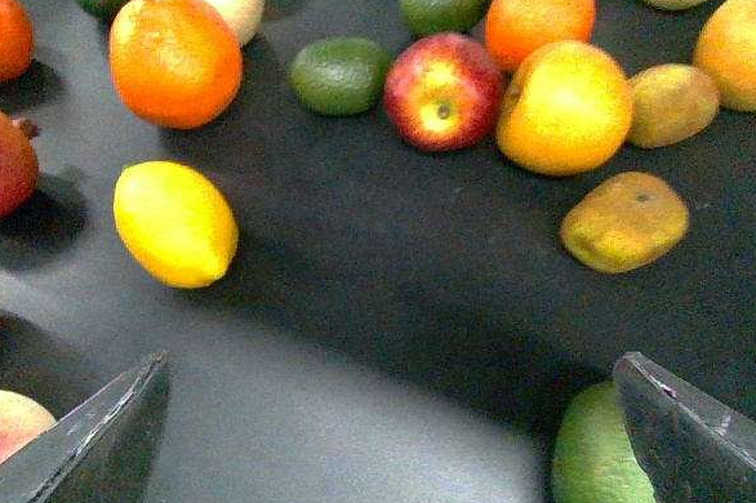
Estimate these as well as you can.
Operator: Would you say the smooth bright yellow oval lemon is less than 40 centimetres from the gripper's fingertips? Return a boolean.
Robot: True
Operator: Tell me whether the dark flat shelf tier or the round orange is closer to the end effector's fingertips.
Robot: dark flat shelf tier
